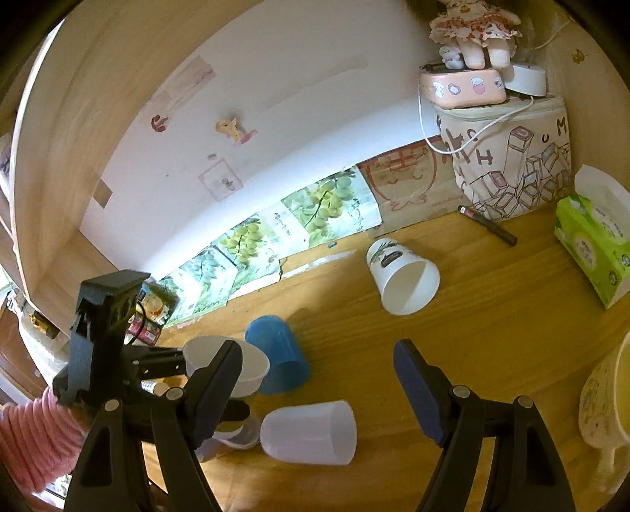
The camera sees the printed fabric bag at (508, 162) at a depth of 20.6 centimeters.
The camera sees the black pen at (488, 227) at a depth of 27.2 centimeters.
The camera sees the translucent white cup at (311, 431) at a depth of 18.4 centimeters.
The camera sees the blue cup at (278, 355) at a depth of 26.9 centimeters.
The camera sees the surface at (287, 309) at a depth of 39.6 centimeters.
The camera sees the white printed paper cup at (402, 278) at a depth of 24.7 centimeters.
